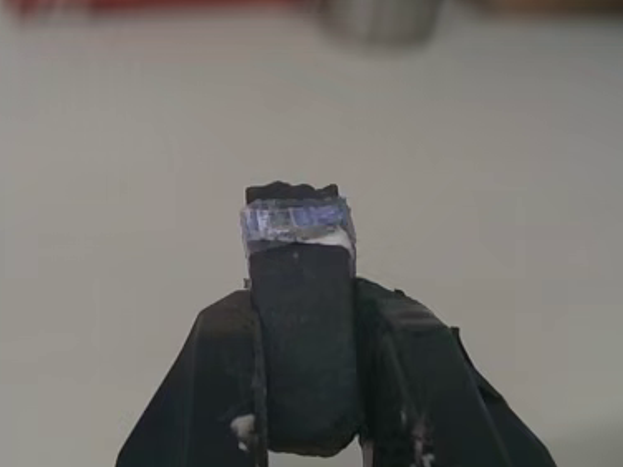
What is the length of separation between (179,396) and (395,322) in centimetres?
2.9

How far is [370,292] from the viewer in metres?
0.09

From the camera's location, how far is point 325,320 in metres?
0.09

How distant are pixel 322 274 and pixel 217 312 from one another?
0.049 ft

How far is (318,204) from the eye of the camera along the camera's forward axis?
96 millimetres

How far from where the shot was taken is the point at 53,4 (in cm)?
40.0

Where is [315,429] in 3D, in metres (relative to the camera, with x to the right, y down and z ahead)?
(0.000, 0.026, 0.085)

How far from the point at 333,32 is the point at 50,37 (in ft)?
0.61

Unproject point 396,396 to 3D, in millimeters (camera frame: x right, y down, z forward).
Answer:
(9, 18, 72)

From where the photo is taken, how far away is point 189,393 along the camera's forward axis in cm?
6.9

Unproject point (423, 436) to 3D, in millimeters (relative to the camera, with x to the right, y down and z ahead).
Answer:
(11, 20, 66)

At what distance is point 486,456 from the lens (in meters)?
0.07

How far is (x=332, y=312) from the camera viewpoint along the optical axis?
8.8 centimetres

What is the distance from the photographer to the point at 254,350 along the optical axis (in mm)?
76

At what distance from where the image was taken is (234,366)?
2.88 inches
